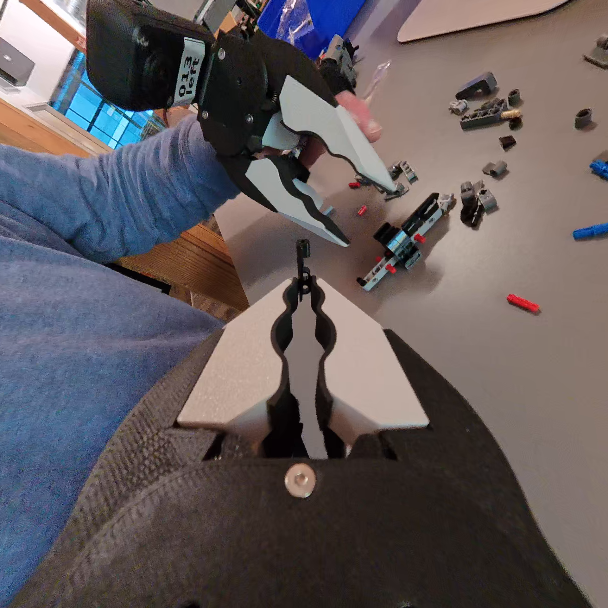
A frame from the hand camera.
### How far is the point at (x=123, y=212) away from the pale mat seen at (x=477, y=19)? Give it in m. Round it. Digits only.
0.47

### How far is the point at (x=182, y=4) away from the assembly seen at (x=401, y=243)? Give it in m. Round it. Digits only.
5.66

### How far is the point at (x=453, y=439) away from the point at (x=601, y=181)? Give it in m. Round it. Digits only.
0.20

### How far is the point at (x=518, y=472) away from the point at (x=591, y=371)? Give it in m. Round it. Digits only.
0.06

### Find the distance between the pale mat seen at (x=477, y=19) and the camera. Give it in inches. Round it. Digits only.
10

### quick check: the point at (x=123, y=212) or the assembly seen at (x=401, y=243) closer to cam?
assembly seen at (x=401, y=243)

